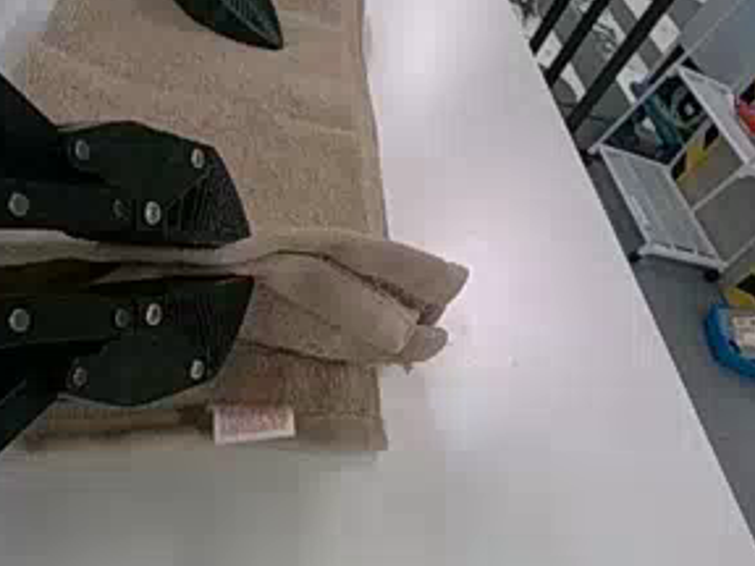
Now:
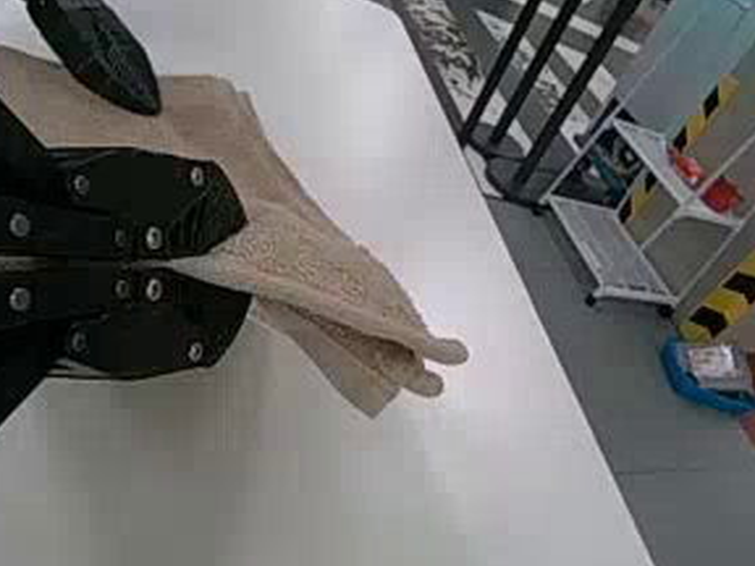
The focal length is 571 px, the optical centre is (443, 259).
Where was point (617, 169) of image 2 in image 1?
[674, 121]
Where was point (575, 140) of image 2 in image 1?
[631, 88]
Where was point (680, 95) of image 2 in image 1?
[754, 45]
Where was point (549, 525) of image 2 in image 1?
[640, 499]
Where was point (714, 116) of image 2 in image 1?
out of view
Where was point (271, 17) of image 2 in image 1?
out of view
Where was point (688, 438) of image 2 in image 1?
[723, 407]
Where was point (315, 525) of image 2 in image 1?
[371, 477]
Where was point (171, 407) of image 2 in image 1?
hidden
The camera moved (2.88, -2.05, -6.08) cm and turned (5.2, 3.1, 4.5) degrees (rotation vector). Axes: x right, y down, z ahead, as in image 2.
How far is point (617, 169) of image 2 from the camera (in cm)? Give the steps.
Match in image 1: (674, 121)
Lens distortion: small
Without the rotation = (674, 121) rotated by (-5.2, -3.1, -4.5) degrees = (626, 161)
Shift in x = 626 - 617 = 9 px, too small to triangulate
Depth ≈ 263.5 cm
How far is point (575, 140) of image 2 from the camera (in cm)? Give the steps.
Match in image 1: (631, 88)
Lens distortion: small
Without the rotation = (631, 88) rotated by (-5.2, -3.1, -4.5) degrees = (582, 133)
Shift in x = 582 - 575 = 7 px, too small to triangulate
Depth ≈ 288.8 cm
